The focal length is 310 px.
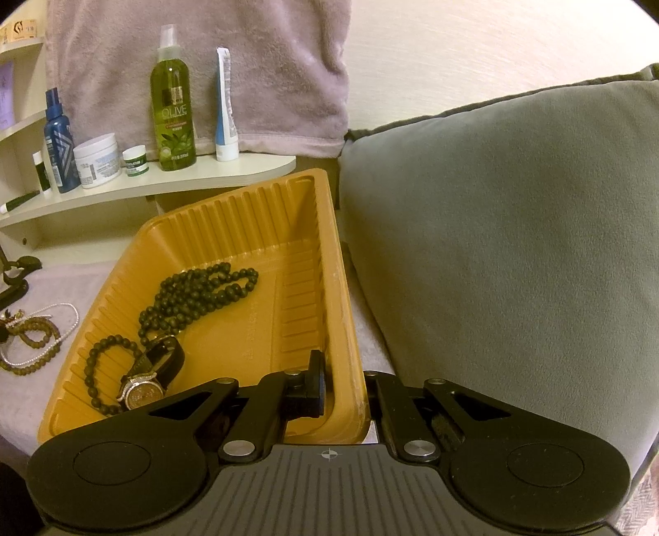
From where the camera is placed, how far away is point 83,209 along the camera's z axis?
0.365 meters

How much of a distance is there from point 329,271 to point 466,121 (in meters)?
0.157

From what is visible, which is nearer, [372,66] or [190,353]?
[190,353]

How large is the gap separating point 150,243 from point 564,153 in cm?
35.7

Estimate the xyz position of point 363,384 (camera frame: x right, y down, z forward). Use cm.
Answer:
(1.0, 3.4, 9.8)

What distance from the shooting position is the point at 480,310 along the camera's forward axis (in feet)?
0.558

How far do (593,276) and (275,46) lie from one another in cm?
35.9

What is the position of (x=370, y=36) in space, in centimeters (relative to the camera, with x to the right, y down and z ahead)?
(4.8, -31.5, 30.1)

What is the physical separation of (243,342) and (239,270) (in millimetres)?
97

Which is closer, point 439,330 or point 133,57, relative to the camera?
point 439,330

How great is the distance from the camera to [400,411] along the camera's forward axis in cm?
7.2

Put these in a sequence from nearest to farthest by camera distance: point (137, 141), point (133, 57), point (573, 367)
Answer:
point (573, 367) → point (133, 57) → point (137, 141)

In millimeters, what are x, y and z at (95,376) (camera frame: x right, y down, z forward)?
(-154, 61, 149)

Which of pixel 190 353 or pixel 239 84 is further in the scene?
pixel 239 84

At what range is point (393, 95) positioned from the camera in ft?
1.178

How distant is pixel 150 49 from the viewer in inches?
9.34

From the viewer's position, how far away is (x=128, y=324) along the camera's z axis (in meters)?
0.199

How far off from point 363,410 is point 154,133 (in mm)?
398

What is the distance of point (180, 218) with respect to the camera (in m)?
0.291

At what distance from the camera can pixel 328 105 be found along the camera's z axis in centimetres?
32.2

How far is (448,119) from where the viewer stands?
8.39 inches

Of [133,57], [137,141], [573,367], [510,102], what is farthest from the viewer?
[137,141]

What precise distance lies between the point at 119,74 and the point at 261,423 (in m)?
0.421
